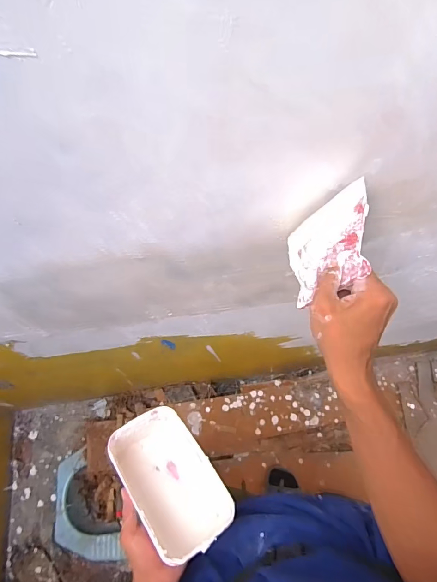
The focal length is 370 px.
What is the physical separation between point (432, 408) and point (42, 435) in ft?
4.627

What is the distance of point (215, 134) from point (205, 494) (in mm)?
495

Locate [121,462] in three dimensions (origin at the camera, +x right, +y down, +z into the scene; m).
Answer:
(-0.147, 0.261, 0.558)

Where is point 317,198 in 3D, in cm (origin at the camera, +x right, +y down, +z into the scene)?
(11.5, -10.7, 42.5)

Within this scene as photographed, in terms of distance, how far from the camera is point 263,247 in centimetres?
51.5

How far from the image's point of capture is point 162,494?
1.790ft

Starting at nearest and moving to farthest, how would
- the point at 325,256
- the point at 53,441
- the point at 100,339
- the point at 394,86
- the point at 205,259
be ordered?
the point at 394,86 < the point at 325,256 < the point at 205,259 < the point at 100,339 < the point at 53,441

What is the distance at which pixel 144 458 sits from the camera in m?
0.573

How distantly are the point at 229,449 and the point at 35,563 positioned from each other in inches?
28.12

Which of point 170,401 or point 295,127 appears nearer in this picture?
point 295,127

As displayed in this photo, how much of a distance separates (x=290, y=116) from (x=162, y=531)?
21.39 inches

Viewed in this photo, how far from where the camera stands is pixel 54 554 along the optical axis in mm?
1196

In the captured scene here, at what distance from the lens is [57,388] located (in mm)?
1411

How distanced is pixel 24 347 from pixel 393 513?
69.4 centimetres

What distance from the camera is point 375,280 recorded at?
334mm

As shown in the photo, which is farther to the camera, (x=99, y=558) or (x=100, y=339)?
(x=99, y=558)

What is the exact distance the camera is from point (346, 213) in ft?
1.238

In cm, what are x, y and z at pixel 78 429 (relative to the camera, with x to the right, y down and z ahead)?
(-51.3, 50.7, 134.4)

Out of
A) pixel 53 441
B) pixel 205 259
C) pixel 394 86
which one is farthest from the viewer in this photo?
pixel 53 441

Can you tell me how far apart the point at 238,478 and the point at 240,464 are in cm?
4.5

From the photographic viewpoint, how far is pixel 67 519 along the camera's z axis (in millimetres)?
1223

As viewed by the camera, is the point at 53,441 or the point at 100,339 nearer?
the point at 100,339

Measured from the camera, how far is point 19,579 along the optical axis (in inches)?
45.87
